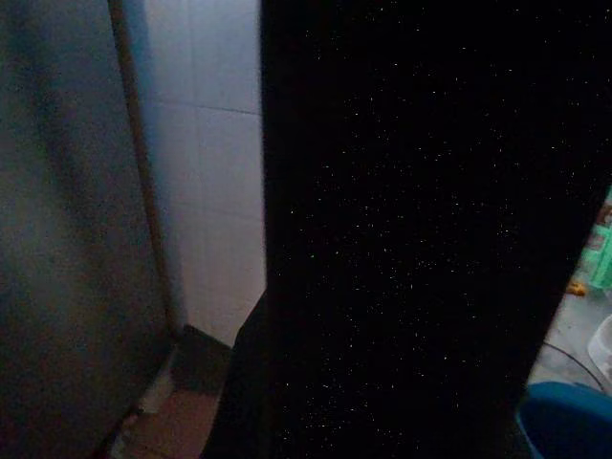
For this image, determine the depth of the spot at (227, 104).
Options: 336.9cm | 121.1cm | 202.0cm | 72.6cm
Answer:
72.6cm
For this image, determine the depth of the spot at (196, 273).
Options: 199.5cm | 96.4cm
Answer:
96.4cm
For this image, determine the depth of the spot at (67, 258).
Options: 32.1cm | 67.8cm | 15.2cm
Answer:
67.8cm
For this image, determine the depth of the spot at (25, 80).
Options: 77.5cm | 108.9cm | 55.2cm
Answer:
55.2cm
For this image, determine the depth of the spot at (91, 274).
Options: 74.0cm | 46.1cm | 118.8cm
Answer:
74.0cm
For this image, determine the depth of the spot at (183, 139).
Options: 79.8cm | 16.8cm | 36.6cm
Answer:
79.8cm
